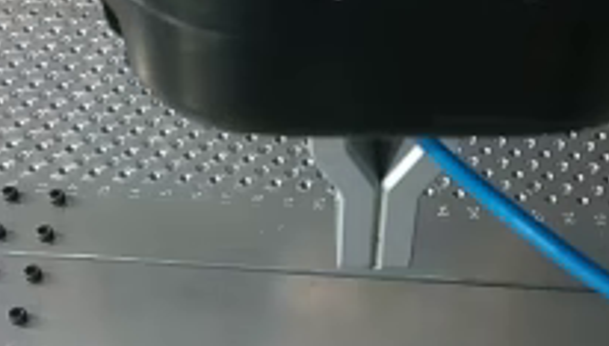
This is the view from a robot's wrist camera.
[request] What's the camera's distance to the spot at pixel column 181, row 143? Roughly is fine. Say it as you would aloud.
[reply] Sixty-one centimetres.
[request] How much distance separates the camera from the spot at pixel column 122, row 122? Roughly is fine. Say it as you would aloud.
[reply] Sixty-three centimetres.
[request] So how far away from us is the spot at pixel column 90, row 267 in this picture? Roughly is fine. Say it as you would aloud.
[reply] Fifty-four centimetres.
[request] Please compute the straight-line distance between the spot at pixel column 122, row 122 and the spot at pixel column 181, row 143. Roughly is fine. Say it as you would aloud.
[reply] Five centimetres.
